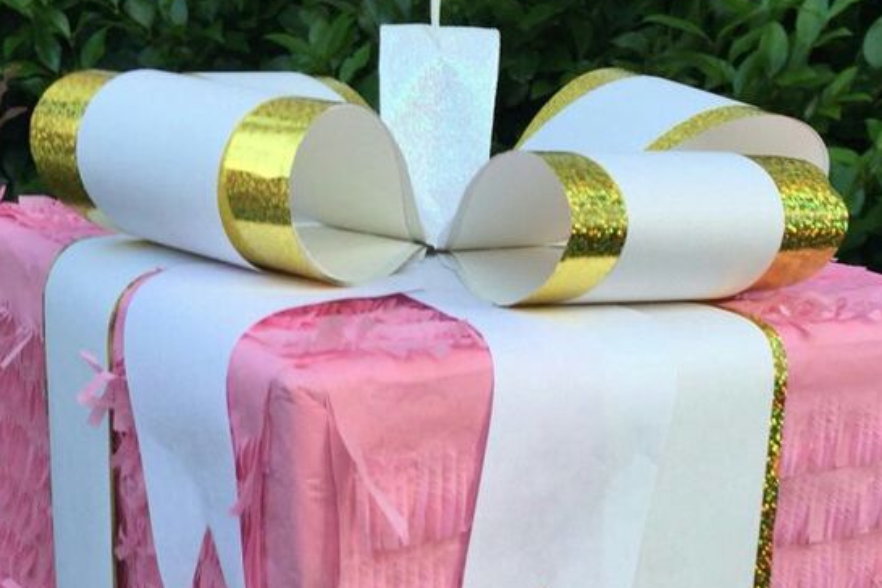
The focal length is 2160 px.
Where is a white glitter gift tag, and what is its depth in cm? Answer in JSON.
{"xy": [440, 110], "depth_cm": 78.6}
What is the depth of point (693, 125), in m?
0.782
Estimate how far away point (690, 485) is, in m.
0.703
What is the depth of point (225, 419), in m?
0.654
